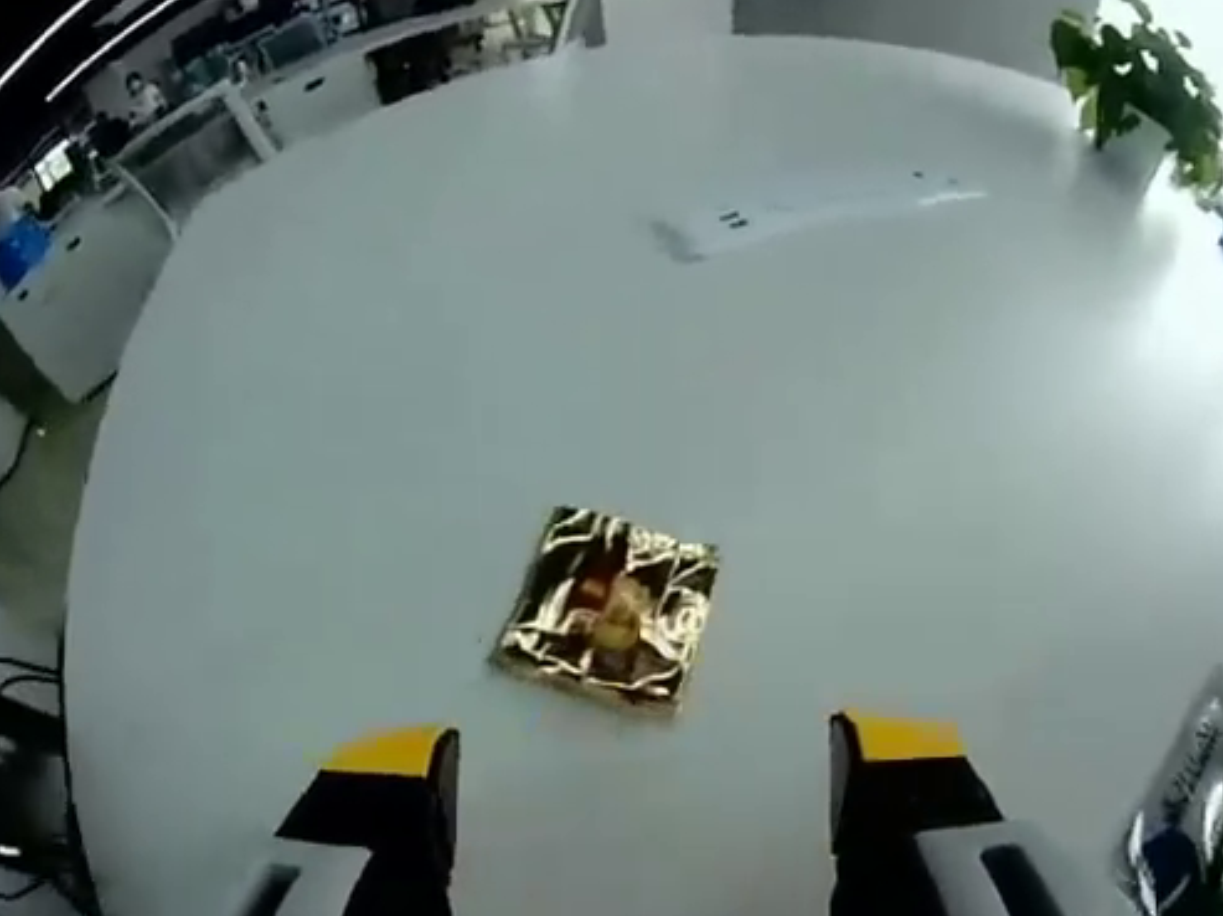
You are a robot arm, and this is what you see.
the crinkled gold foil packet est. width	6 centimeters
distance from camera to the crinkled gold foil packet	17 centimeters
